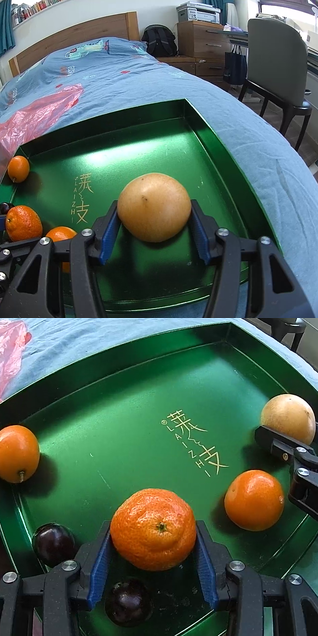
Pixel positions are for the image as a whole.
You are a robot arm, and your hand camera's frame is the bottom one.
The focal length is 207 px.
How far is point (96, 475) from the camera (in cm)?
14.2
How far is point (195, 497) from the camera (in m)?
0.138
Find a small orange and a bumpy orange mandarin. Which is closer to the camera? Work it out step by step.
Small orange: at (15, 453), depth ≈ 11.4 cm
Bumpy orange mandarin: at (153, 528), depth ≈ 8.9 cm
Compare the depths: 8.9 < 11.4
Closer: bumpy orange mandarin
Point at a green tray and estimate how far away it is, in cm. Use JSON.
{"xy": [117, 388], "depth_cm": 17.6}
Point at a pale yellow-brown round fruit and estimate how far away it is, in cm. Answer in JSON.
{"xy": [287, 417], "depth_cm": 12.6}
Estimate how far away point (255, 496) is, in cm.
10.7
